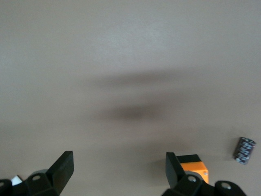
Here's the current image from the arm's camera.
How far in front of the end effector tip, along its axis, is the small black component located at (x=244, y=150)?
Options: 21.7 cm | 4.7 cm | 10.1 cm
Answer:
21.7 cm
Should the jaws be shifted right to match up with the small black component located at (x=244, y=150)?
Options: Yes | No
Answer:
Yes
